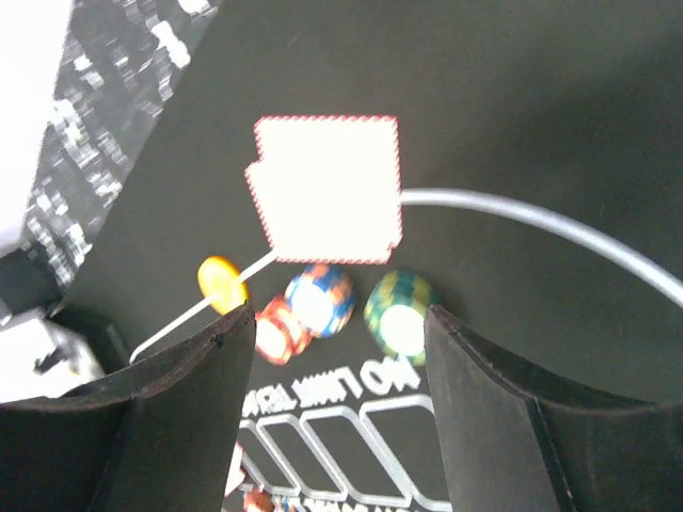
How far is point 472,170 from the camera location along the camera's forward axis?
0.177m

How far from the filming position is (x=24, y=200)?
1.683 ft

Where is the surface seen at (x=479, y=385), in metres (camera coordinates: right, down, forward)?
(0.030, 0.027, 0.091)

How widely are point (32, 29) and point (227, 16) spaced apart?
197 millimetres

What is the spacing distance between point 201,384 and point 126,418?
3.3 cm

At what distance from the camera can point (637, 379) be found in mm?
177

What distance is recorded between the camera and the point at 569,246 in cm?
16.9

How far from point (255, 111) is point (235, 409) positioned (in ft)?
0.551

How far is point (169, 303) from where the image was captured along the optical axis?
0.410 m

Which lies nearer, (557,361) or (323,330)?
(557,361)

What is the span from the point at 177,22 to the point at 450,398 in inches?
9.67

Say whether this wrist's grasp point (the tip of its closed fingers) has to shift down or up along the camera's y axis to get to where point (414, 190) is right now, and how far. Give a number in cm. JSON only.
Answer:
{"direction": "up", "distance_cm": 5.3}

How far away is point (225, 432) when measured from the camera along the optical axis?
0.377 feet

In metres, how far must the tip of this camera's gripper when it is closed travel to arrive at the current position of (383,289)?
0.078

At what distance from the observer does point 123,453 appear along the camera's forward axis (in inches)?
2.42

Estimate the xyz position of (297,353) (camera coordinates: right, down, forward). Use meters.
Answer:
(-0.032, 0.067, 0.299)

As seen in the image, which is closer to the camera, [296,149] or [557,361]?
[557,361]

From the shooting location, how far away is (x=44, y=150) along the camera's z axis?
0.424 metres

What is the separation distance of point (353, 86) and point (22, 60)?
297mm

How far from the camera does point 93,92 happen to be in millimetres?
320

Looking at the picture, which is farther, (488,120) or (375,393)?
(375,393)

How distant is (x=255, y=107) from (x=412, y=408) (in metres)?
0.206

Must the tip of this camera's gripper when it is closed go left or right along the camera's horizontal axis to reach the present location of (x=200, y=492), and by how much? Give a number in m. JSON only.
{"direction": "left", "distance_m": 0.031}

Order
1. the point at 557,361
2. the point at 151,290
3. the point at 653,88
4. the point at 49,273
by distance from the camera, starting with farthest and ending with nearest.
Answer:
1. the point at 49,273
2. the point at 151,290
3. the point at 557,361
4. the point at 653,88

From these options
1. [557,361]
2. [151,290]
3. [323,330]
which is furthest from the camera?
[151,290]

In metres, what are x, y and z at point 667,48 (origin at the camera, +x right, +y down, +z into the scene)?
(0.099, -0.064, 0.126)

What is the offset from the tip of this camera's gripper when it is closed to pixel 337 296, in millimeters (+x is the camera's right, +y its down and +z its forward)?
(-1, 1, 94)
